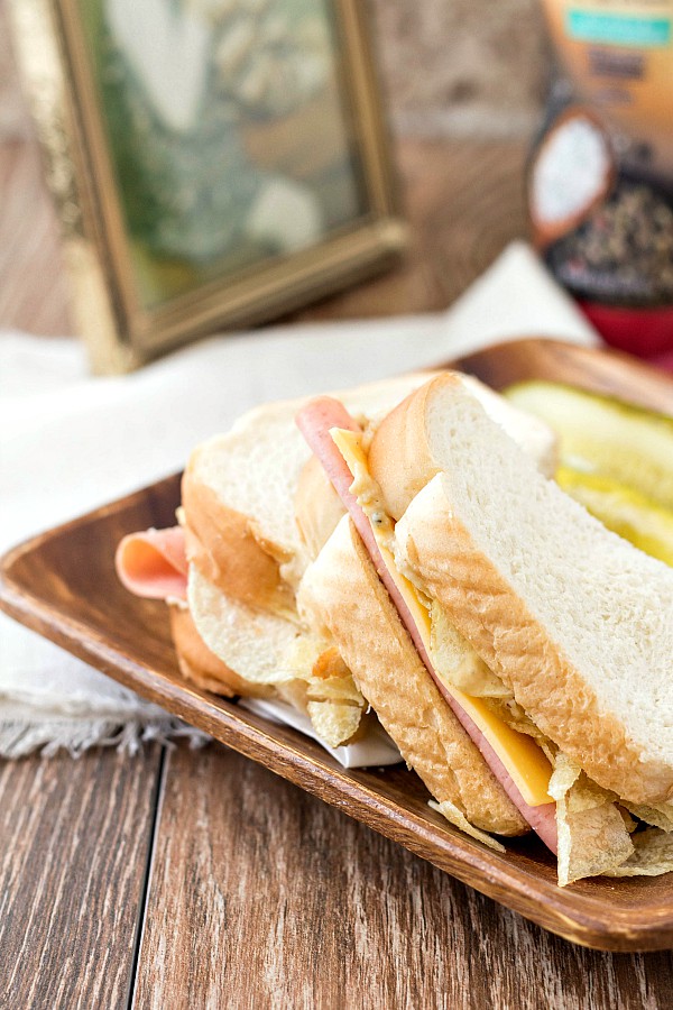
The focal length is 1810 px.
The camera's distance to the potato chip at (586, 825) comes out to three hundred forty-seven millimetres.
Judging from the image, the sliced sandwich filling at (415, 616) is about one hundred one millimetres long.
Looking through the camera, the white bread slice at (400, 682) is about three hundred sixty-four millimetres away.
The true length of the yellow cheese slice at (491, 727), not its pixel size, is eighty-four millimetres.
The estimated depth of the sliced sandwich filling at (415, 616) from the camera is three hundred sixty-one millimetres.
